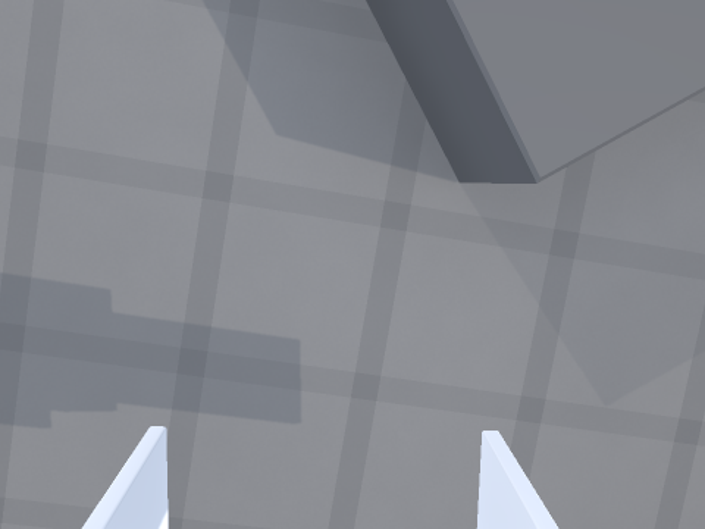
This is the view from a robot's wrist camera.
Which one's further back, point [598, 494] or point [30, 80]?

Point [598, 494].

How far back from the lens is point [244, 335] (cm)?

18.4 centimeters.

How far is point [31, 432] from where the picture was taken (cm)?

18.2 centimeters.

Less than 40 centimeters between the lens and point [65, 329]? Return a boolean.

True

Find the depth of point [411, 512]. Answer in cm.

19.4 centimeters.

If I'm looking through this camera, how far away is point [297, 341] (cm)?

18.5 centimeters.

